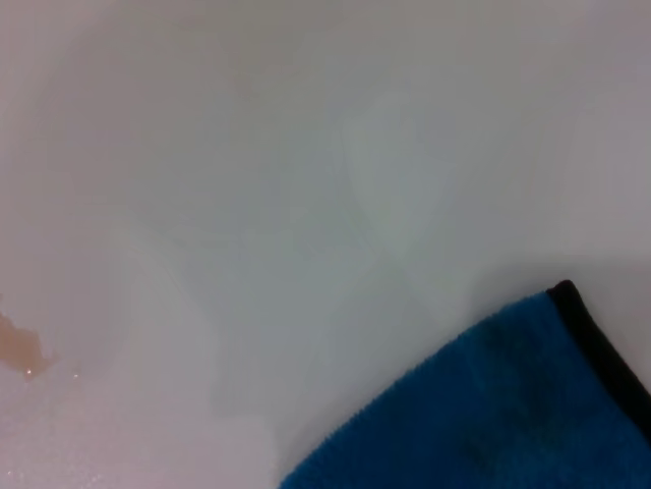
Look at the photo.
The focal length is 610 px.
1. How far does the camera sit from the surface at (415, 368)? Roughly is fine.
Around 232 millimetres.
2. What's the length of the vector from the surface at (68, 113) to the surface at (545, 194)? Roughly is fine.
Around 188 millimetres.
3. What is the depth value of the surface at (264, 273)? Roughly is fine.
Around 230 millimetres.
